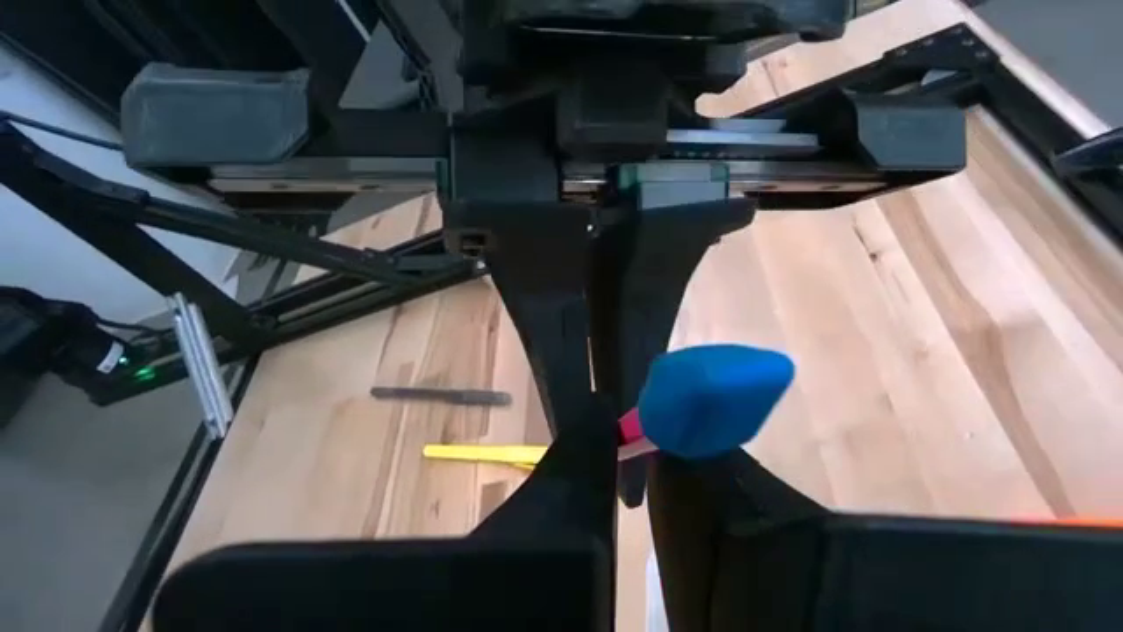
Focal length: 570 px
For the blue cap located at x=708, y=401, the width is 18 mm.
The estimated depth of the blue cap located at x=708, y=401 from the camera is 70 mm.
